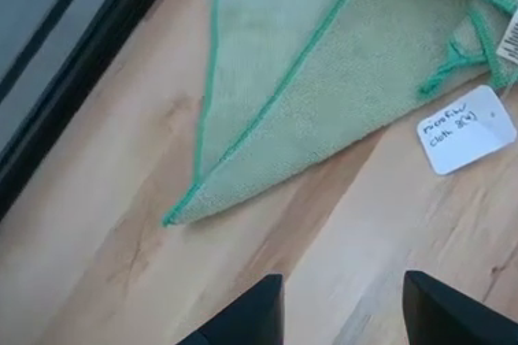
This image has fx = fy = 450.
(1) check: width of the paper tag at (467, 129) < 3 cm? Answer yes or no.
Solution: no
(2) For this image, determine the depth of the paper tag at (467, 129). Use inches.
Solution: 10.3 in
